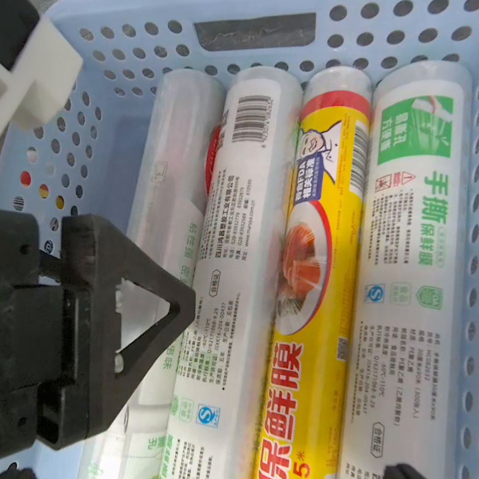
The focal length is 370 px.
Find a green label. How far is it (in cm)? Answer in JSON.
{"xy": [418, 118], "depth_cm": 18.4}
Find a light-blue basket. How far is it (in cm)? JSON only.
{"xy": [371, 21], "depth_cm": 18.7}
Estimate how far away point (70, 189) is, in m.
0.258
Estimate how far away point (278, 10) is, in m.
0.192
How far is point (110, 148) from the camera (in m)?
0.289
